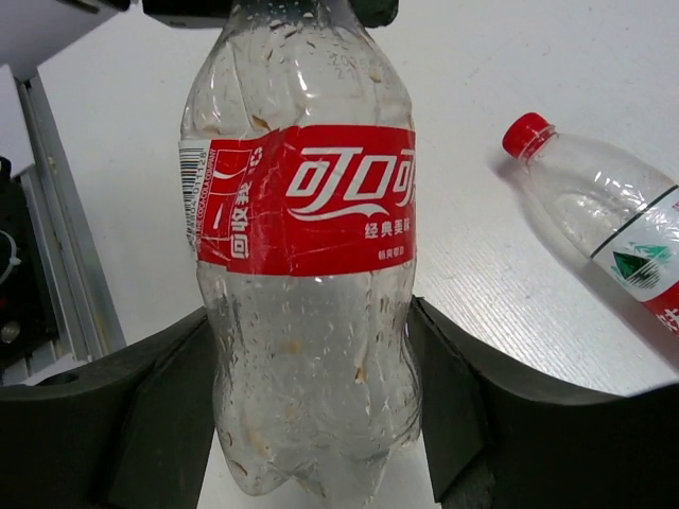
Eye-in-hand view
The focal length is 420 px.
| the red-labelled bottle at (308, 212) fingertip range (m) | 0.06 |
